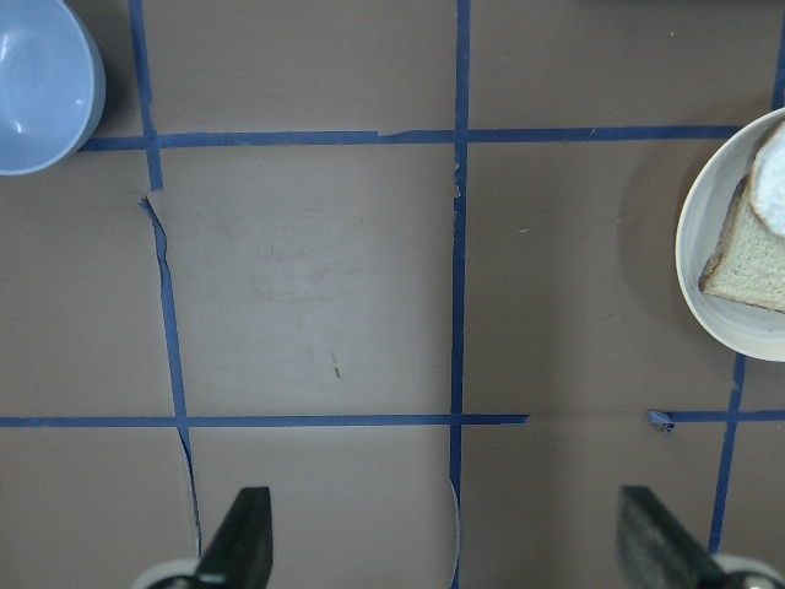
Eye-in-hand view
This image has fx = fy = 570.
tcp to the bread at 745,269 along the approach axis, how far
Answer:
~0.290 m
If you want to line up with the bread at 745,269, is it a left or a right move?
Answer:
Right
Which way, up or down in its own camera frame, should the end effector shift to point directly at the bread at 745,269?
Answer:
Up
